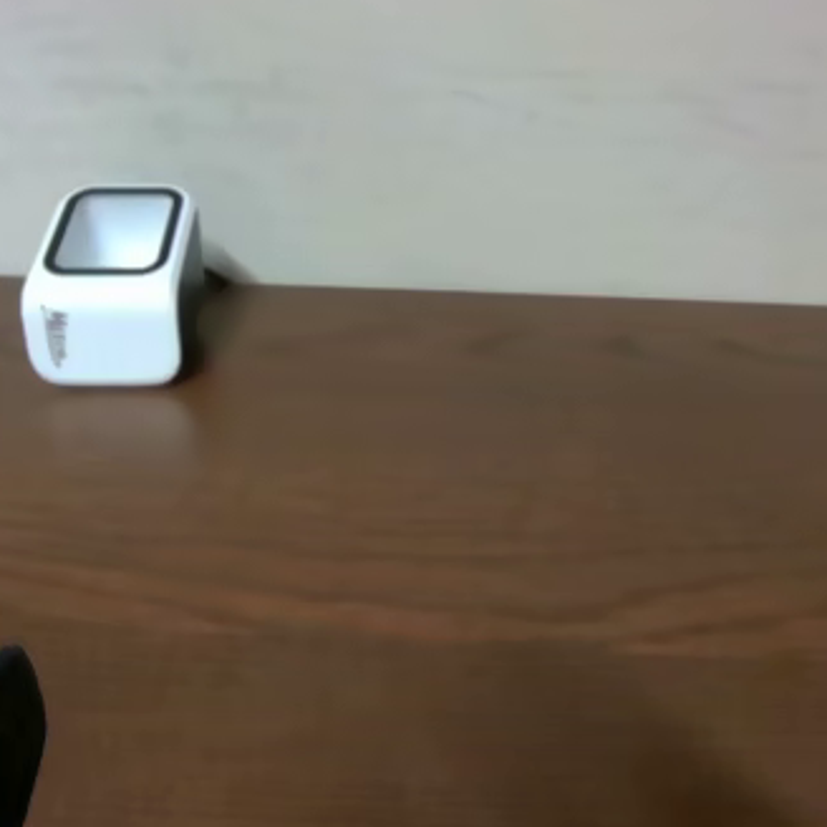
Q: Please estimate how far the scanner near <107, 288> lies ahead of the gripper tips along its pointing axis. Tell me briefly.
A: Looks like 36.9 cm.
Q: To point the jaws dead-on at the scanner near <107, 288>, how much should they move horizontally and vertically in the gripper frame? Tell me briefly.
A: Shift 18.7 cm left and 5.0 cm down.
